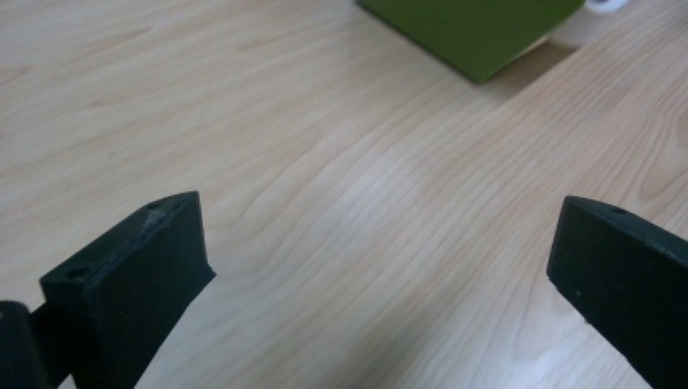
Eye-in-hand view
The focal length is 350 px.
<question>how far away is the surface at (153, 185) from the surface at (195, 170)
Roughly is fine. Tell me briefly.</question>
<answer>0.02 m or so.</answer>
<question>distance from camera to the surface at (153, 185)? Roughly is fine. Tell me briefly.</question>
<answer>I'd say 0.16 m.</answer>
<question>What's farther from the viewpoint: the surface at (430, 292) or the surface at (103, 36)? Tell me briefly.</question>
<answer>The surface at (103, 36) is further.</answer>
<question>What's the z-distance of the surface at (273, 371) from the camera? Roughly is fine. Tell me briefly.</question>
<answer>Looks like 0.13 m.</answer>
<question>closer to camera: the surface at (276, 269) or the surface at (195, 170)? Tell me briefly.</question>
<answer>Going with the surface at (276, 269).</answer>
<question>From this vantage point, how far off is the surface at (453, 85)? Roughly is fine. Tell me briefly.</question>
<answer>Its depth is about 0.22 m.</answer>
